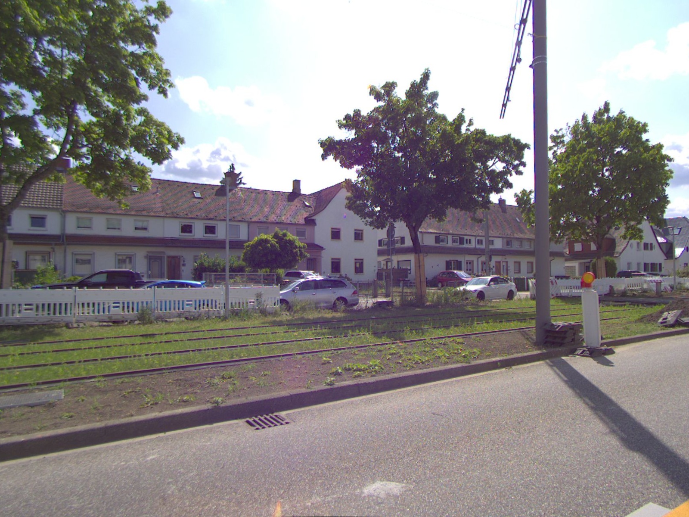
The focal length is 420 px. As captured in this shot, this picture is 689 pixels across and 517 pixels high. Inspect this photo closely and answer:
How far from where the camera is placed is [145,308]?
42.1 ft

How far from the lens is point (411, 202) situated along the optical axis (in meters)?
18.6

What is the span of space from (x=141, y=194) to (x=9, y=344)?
82.7 ft

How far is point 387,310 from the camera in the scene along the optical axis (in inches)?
615

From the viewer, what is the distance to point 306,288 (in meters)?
16.8

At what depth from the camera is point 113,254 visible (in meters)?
28.6

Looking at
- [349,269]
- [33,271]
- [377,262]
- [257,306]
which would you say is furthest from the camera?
[377,262]

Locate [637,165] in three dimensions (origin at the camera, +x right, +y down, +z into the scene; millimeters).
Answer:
(18556, -5671, 27523)

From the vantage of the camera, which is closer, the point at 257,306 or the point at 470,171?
the point at 257,306

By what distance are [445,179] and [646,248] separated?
58052mm

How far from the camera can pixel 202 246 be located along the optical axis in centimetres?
3198

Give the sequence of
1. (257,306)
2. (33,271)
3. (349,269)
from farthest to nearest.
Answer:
(349,269)
(33,271)
(257,306)

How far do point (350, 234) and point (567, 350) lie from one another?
103 feet

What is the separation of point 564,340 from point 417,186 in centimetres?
967

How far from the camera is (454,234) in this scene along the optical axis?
1861 inches

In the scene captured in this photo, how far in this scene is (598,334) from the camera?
9.43 m

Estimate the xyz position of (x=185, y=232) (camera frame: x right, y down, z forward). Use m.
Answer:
(-11.93, -1.84, 31.42)

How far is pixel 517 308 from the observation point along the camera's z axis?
1625 centimetres

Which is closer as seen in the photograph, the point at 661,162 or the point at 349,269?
the point at 661,162

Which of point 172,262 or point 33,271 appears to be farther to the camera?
point 172,262

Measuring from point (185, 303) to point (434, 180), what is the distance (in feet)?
35.4

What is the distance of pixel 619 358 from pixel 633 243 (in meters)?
63.6

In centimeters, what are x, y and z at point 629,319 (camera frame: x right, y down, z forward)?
(814, 167, 1236)
